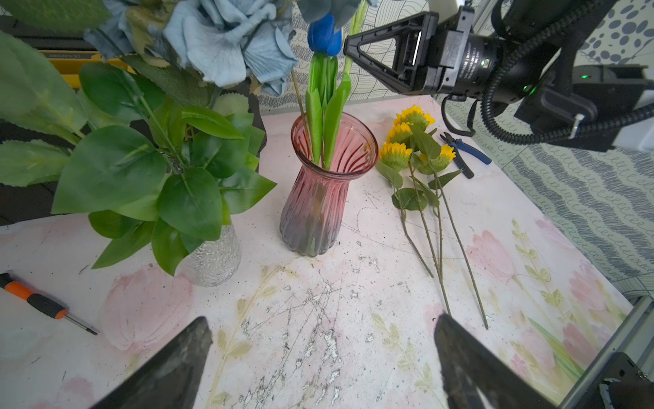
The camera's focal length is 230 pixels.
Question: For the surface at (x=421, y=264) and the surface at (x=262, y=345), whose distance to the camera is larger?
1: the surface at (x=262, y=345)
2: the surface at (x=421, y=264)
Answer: 2

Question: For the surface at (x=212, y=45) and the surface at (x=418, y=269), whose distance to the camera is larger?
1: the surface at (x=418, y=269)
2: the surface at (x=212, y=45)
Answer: 1

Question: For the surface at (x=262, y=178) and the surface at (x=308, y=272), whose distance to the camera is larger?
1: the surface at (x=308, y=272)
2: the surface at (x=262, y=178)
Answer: 1

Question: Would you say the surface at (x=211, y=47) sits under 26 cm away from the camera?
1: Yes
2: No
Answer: 1

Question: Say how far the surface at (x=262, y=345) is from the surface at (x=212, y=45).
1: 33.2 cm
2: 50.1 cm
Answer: 1

